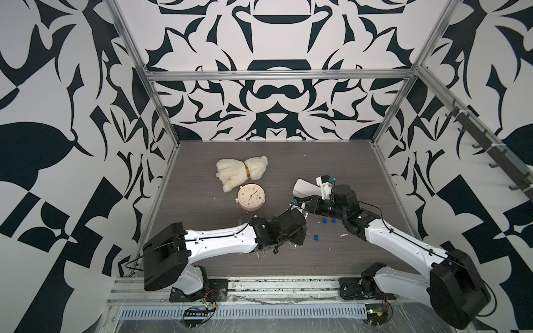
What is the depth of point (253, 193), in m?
0.979
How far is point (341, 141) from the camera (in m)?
1.266
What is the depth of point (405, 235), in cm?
52.7
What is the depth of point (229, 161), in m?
1.007
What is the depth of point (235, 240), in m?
0.506
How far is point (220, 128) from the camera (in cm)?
120.2
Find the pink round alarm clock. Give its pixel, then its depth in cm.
(251, 196), 96.9 cm
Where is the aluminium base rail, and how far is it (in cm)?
(313, 292), 75.6 cm
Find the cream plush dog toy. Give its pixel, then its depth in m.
(231, 173), 0.964 m
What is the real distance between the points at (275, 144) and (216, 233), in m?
0.815
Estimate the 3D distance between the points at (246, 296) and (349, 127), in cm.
98.1
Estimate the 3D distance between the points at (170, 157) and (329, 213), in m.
0.947
